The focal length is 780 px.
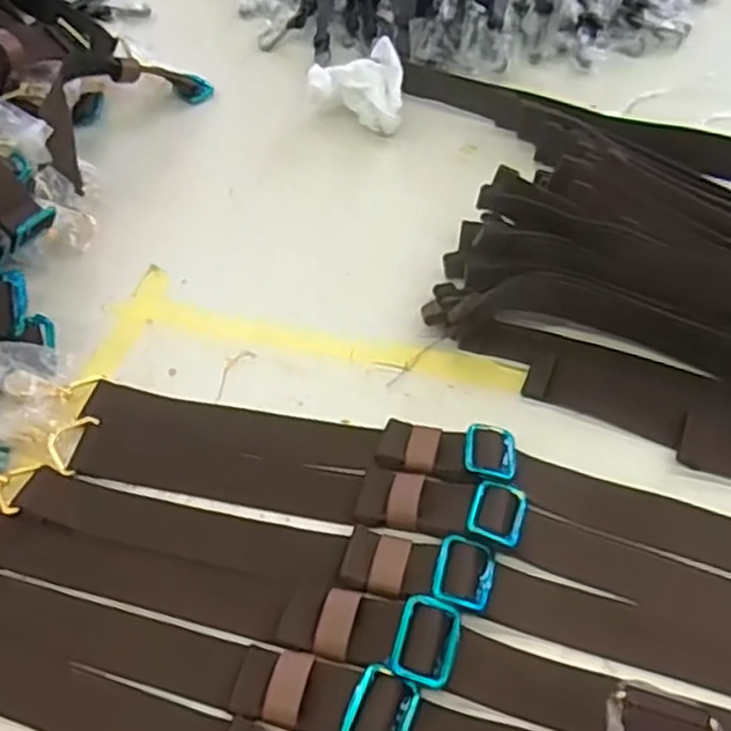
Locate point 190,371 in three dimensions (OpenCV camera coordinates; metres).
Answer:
(-0.126, 0.005, 0.559)

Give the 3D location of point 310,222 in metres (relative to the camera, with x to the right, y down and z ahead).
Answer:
(-0.046, -0.120, 0.655)

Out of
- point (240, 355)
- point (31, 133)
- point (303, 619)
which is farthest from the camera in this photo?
point (31, 133)

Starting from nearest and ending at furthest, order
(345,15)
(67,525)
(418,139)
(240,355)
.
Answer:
1. (67,525)
2. (240,355)
3. (418,139)
4. (345,15)

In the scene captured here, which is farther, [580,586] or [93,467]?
[93,467]

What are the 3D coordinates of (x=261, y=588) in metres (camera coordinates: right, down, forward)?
(-0.058, 0.125, 0.439)

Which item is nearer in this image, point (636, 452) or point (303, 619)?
point (303, 619)

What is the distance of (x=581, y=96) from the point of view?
2.459 ft

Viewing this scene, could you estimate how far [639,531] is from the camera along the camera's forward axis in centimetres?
46.8

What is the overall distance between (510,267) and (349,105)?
0.888ft

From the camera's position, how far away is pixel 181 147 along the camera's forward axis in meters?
0.739

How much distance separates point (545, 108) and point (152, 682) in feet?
1.783

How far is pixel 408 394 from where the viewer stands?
534 millimetres

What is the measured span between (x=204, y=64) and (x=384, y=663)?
0.648 m

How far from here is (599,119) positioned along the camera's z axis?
0.667 metres

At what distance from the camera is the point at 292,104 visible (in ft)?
2.493

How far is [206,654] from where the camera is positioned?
16.30 inches

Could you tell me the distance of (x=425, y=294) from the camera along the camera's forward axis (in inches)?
23.02

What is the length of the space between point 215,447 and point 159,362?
9.0cm

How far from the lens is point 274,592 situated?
43.3cm

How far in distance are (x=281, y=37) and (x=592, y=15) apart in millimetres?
320

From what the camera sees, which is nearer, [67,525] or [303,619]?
[303,619]

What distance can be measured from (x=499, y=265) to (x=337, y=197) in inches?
7.37
